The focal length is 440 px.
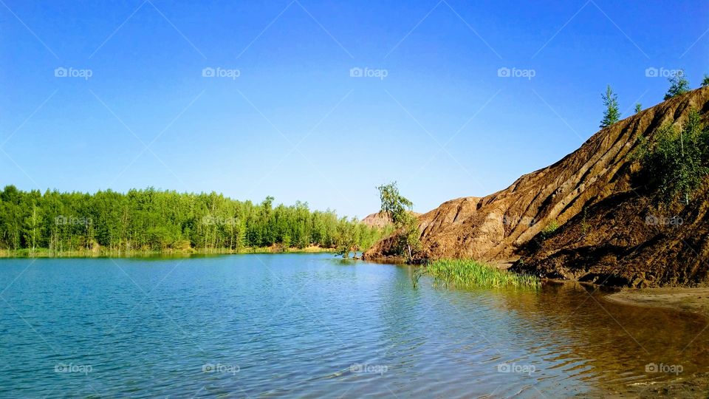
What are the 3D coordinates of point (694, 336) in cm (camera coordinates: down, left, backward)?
(559, -1388, -1797)

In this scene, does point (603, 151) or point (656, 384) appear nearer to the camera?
point (656, 384)

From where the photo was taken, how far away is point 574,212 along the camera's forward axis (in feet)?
195

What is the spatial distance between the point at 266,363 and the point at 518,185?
71.8 metres

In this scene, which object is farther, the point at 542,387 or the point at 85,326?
the point at 85,326

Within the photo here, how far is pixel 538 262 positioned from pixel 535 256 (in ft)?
9.84

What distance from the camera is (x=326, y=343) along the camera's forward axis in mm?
19359

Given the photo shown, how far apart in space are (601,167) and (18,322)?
218 ft

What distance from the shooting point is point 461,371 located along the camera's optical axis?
14773 mm

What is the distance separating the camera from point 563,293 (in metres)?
33.1

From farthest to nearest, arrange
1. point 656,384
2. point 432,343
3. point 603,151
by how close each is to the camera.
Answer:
1. point 603,151
2. point 432,343
3. point 656,384

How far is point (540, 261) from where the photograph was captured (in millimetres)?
46969

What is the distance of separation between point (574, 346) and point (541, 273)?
29.3 m

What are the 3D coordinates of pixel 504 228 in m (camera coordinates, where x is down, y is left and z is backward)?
(4.62, -23.81, -69.75)

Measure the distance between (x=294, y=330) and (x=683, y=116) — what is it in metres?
57.5

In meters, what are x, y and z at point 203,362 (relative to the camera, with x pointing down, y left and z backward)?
(6.14, 5.70, -16.61)

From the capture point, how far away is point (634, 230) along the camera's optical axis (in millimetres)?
41344

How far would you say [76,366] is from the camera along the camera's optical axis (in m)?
16.4

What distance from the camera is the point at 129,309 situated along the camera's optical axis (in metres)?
29.3

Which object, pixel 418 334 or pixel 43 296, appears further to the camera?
pixel 43 296

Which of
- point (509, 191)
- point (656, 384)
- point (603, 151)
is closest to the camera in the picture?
point (656, 384)

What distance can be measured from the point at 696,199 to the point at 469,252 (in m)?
33.9

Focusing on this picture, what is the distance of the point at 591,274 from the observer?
39.5 m
